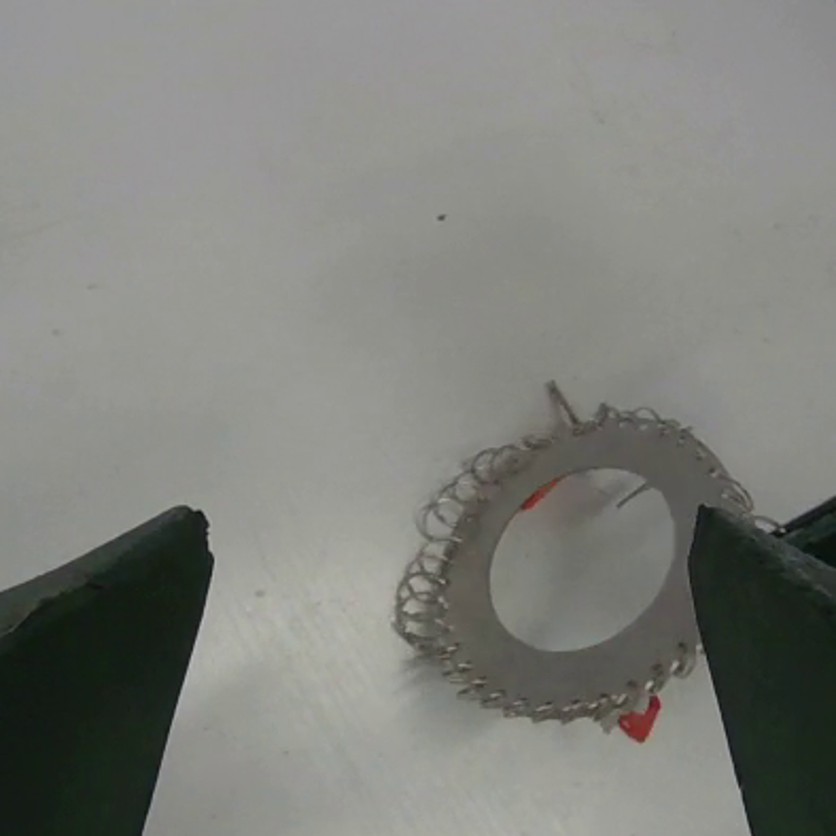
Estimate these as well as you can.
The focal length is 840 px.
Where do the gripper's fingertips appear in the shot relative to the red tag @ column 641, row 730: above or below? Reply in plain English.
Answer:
The gripper's fingertips appear above the red tag @ column 641, row 730 in the shot.
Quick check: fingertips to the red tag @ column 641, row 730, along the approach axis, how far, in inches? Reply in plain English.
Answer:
Along the gripper's pointing direction, the red tag @ column 641, row 730 lies ahead of the fingertips by 2.4 inches.
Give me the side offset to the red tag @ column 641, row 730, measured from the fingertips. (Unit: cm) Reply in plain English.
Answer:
The TCP must translate sideways to align with the red tag @ column 641, row 730, by 9.1 centimetres to the right.
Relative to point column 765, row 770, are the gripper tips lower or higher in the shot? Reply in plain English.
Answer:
In the shot, the gripper tips appear higher than point column 765, row 770.
